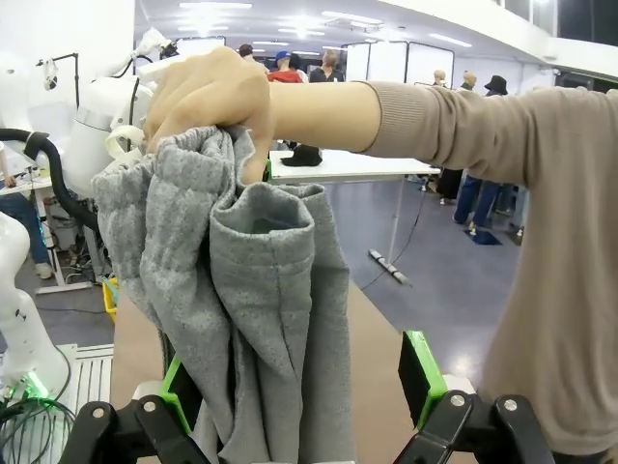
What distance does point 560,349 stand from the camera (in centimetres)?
40.9

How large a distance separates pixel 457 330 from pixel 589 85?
18.039 feet

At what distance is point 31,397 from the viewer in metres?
0.554

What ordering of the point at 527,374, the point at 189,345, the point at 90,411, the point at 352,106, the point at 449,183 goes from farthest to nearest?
the point at 449,183 → the point at 527,374 → the point at 352,106 → the point at 189,345 → the point at 90,411

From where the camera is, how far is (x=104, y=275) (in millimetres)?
2246

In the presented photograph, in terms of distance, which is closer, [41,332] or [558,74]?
[41,332]

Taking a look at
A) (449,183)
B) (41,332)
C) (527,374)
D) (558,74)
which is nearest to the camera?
(527,374)

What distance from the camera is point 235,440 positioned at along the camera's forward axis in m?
0.129

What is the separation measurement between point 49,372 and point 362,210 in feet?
11.244

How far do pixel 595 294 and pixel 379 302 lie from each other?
194.8 centimetres

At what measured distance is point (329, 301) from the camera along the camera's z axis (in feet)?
0.439

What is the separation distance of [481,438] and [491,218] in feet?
13.685

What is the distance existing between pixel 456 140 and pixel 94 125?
0.455m

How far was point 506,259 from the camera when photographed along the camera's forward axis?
283.7 cm

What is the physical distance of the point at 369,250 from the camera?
2919 mm

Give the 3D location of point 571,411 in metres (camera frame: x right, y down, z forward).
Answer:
(0.406, 0.260, 0.388)

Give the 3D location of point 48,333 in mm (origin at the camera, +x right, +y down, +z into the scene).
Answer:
(-1623, 556, 1710)

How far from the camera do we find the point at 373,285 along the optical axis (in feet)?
8.023

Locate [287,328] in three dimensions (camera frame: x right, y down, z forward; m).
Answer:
(-0.007, 0.027, 0.110)

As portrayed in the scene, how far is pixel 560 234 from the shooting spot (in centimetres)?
40.4

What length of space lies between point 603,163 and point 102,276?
2675mm

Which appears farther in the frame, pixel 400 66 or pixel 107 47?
pixel 400 66

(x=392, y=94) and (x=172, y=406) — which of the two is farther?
(x=392, y=94)
